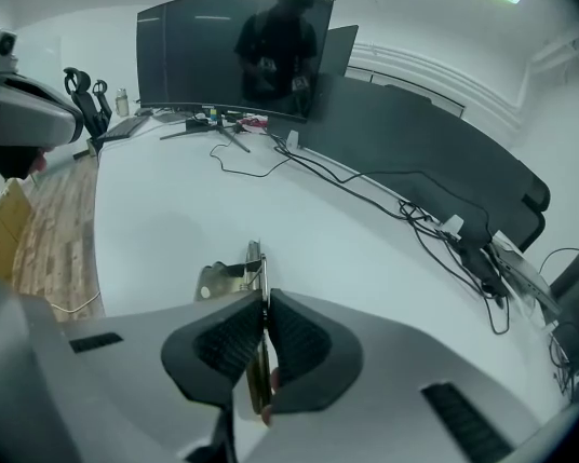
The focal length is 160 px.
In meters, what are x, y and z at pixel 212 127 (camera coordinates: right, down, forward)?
(-0.283, -0.382, 0.489)

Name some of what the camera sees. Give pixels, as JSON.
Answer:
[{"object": "metal clip", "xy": [256, 266]}]

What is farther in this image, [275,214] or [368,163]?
[368,163]

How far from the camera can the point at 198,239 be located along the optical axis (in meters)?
0.203

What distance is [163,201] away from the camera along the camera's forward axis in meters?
0.232

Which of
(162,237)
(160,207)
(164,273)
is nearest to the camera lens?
(164,273)

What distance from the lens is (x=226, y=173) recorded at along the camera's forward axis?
0.326 meters

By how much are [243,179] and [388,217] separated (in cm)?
32.8

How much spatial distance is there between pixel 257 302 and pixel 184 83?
0.618m

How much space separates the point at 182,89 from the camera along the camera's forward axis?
12.92 inches

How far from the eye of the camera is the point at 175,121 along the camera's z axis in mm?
566

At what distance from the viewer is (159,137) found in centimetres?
41.4

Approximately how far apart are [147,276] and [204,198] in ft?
0.527

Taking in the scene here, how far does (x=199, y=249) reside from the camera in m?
0.193

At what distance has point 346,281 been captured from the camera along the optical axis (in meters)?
0.212

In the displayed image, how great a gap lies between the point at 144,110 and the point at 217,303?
151.4 centimetres

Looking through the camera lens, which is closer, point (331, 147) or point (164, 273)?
point (164, 273)

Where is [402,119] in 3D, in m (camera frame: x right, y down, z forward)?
(0.284, -0.261, 0.303)
